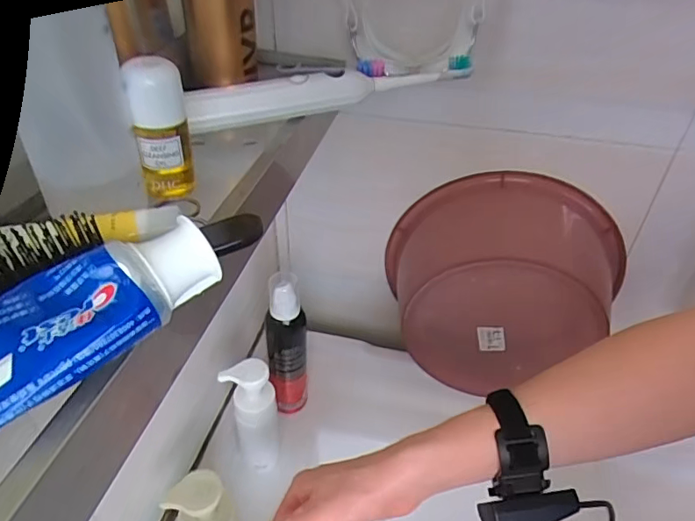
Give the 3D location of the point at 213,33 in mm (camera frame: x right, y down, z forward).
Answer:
(-100, -169, 369)

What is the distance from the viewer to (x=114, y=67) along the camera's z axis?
23.9cm

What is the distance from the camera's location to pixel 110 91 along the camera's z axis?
244mm

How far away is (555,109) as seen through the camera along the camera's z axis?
55.6 centimetres

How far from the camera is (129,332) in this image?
175 mm

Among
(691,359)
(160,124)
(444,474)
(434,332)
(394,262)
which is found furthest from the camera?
(394,262)

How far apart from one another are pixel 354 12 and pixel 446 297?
0.322 m

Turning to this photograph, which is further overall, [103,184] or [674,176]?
[674,176]

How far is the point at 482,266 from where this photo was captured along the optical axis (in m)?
0.548

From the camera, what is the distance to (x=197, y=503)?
1.391ft

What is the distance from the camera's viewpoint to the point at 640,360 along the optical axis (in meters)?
0.351

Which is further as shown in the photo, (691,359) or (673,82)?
(673,82)

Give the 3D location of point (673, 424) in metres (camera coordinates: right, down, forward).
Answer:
(0.230, 0.116, 0.350)

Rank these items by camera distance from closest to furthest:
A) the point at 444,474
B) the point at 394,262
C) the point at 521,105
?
the point at 444,474 < the point at 521,105 < the point at 394,262

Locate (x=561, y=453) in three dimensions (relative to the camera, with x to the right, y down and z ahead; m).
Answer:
(0.161, 0.146, 0.374)

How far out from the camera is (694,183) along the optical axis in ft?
1.828

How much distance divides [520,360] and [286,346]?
0.964ft

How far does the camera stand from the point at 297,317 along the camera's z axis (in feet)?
1.886

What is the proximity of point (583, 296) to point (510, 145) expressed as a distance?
0.656 feet

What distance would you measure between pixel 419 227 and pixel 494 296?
0.489ft

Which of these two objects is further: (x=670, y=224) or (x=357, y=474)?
(x=670, y=224)

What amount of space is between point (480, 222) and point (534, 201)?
71 millimetres

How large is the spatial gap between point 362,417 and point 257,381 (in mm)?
231
